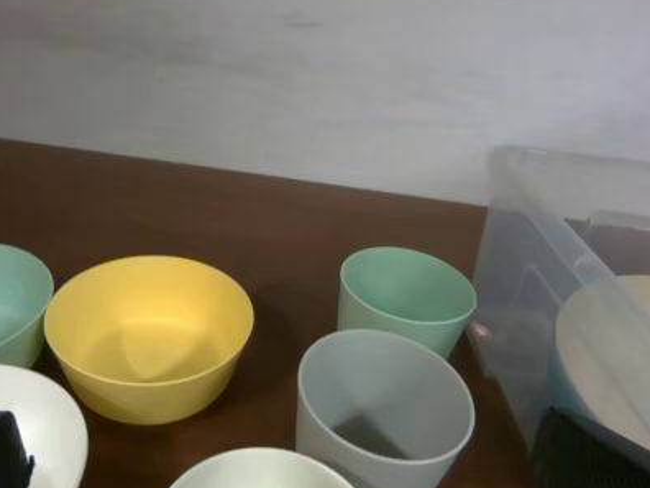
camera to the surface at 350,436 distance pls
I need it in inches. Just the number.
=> 11.4
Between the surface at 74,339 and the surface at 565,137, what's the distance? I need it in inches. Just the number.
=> 20.8
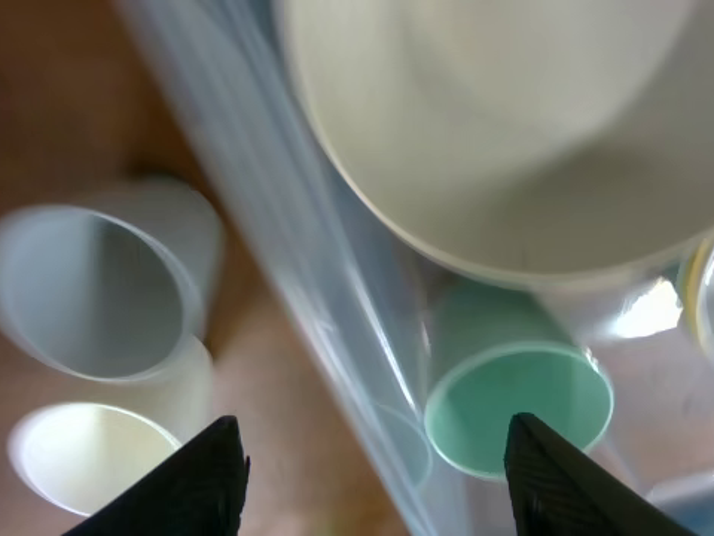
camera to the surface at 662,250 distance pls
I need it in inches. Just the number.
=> 7.0
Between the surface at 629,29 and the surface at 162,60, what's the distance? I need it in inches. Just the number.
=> 8.0
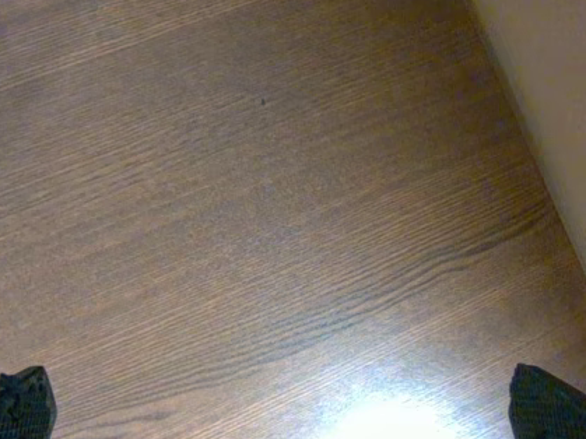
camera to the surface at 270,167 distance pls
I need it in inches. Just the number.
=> 14.4
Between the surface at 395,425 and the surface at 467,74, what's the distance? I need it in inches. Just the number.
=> 12.0
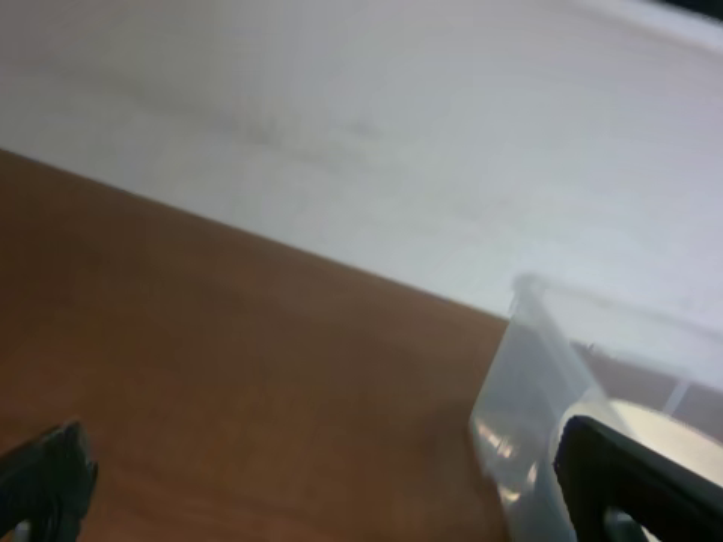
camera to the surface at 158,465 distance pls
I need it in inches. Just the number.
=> 11.4
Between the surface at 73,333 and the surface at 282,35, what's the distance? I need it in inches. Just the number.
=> 15.0
